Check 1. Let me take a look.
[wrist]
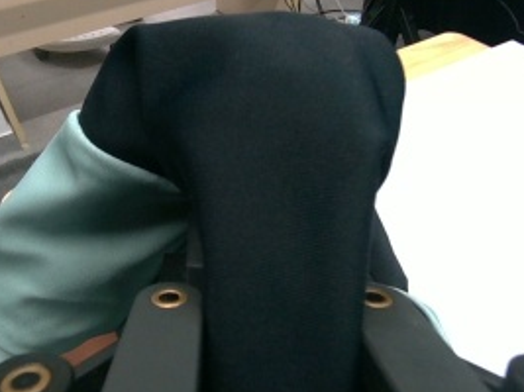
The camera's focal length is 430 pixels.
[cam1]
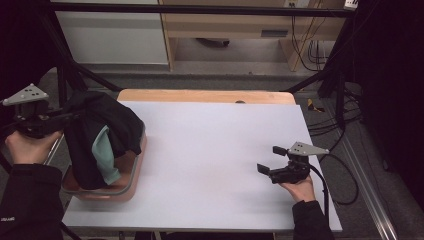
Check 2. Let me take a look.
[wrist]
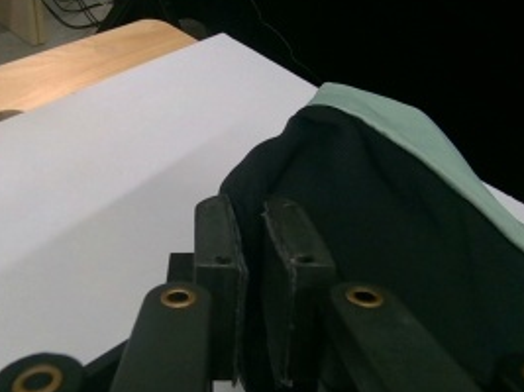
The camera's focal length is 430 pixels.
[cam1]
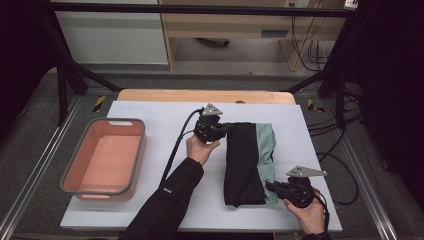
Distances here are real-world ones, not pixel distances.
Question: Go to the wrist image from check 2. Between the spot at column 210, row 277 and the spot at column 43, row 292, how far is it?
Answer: About 17.8 centimeters.

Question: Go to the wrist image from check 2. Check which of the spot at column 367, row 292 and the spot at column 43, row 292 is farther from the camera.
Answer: the spot at column 43, row 292

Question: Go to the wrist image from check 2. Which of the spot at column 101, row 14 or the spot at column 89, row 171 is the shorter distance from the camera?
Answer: The spot at column 89, row 171.

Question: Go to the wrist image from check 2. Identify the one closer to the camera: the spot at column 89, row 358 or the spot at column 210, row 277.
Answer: Pretty sure it's the spot at column 210, row 277.

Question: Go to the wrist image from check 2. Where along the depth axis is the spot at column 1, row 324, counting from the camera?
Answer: Somewhere near 19.8 centimeters.

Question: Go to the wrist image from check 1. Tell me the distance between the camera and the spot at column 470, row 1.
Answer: Its depth is about 127.9 centimeters.

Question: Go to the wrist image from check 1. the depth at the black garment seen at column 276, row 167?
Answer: That's 7.5 centimeters.

